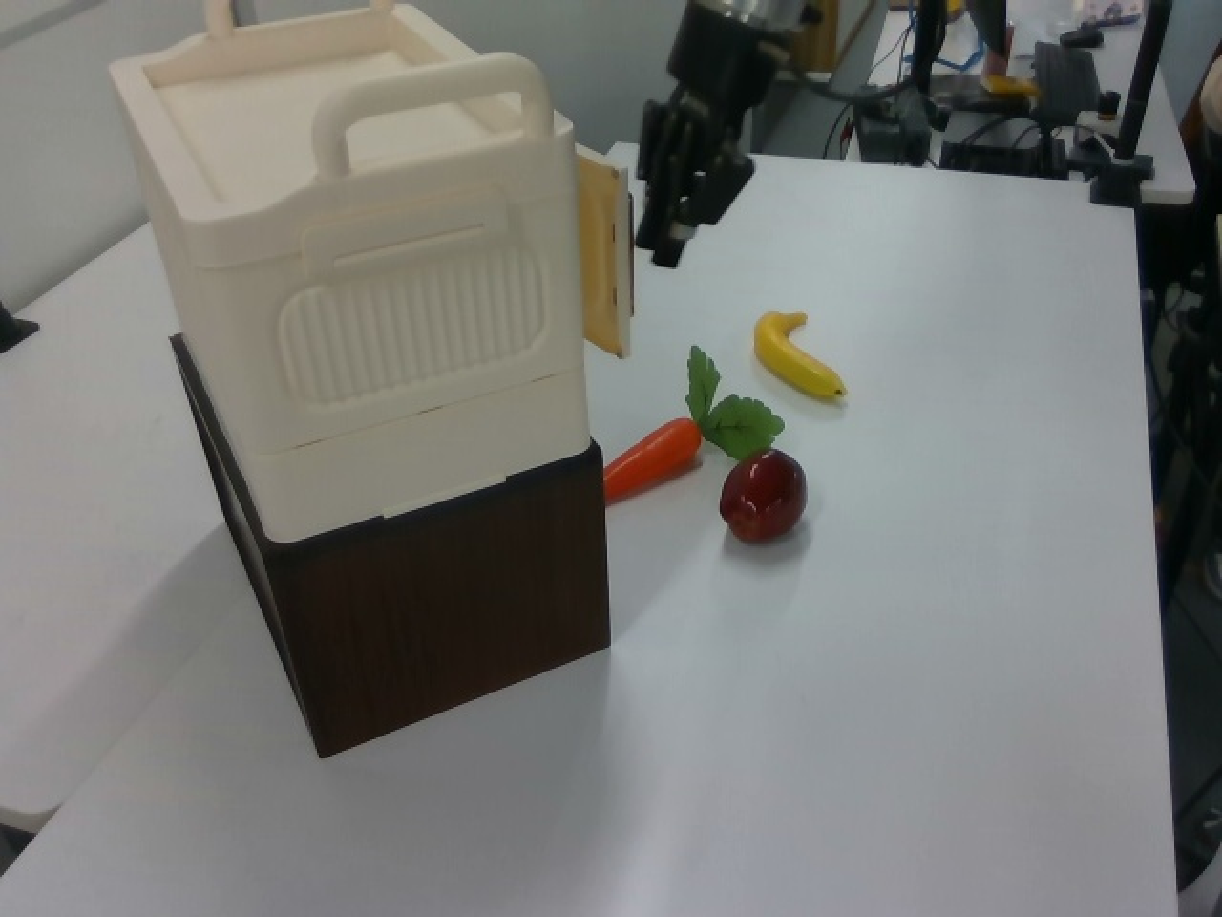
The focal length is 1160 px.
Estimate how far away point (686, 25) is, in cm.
79.5
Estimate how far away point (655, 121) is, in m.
0.871
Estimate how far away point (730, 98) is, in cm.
79.1
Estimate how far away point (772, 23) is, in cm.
78.0
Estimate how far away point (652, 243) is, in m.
0.890
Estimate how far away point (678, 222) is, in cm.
83.8
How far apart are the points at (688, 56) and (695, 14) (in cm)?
2.7
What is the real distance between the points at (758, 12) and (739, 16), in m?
0.017
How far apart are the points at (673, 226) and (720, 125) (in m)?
0.082
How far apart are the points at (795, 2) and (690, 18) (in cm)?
7.2
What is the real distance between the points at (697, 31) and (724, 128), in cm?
6.6
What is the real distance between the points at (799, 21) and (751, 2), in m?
0.040
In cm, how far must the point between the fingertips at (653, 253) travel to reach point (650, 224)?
2.2
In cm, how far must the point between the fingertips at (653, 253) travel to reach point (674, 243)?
3.4
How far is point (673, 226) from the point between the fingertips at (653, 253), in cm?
3.8
